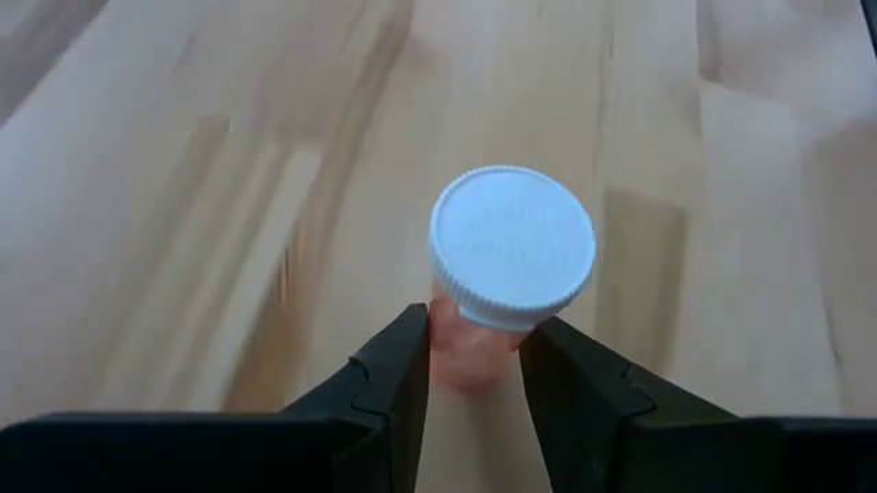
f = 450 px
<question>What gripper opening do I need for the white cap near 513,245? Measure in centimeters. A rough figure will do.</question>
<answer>About 3 centimeters across.</answer>
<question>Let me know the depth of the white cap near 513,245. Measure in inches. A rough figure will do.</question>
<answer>Depth: 3 inches.</answer>
